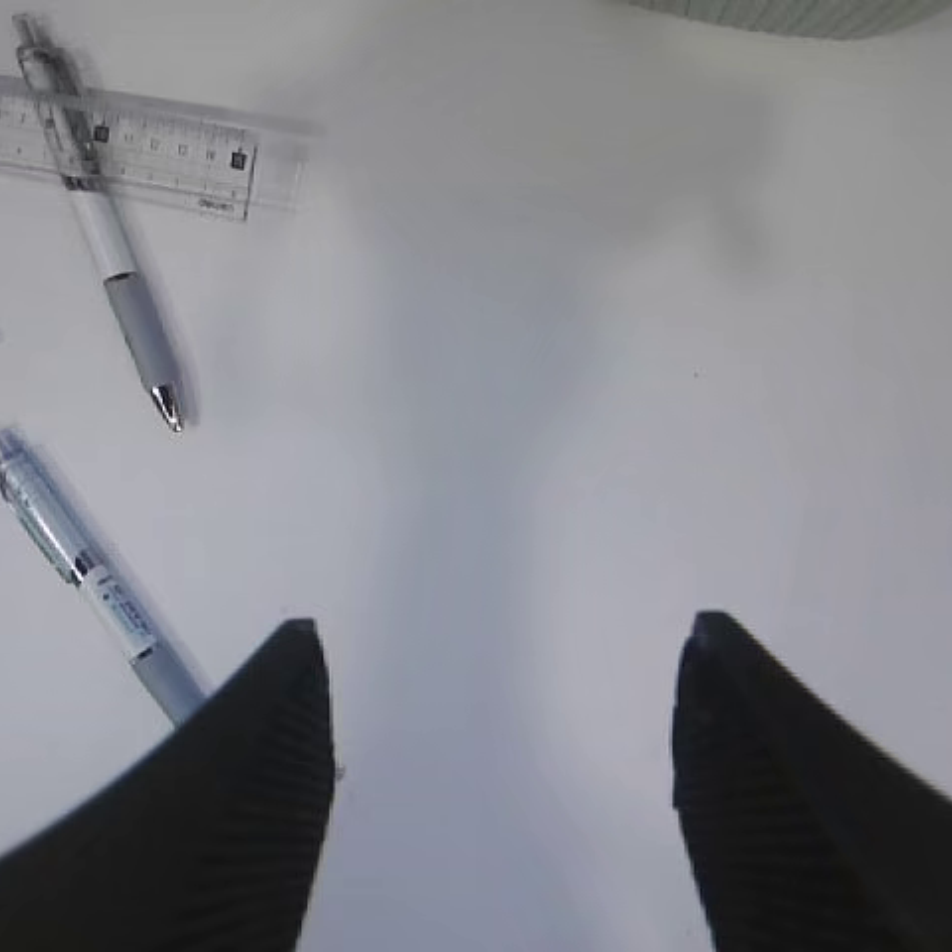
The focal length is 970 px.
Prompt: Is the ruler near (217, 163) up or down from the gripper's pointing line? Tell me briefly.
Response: The gripper should go up.

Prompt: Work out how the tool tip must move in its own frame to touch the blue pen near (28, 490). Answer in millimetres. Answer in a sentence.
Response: It's 159 mm to the left, 84 mm down and 207 mm forward in the gripper's frame.

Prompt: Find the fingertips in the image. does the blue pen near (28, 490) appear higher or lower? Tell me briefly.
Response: In the image, the blue pen near (28, 490) appears higher than the fingertips.

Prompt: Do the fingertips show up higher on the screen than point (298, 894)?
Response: Yes.

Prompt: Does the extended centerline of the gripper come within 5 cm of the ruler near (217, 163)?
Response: no

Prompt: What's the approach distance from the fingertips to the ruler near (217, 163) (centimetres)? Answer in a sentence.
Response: The axial distance from the jaws to the ruler near (217, 163) is 22.9 cm.

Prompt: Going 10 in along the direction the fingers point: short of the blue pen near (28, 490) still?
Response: no

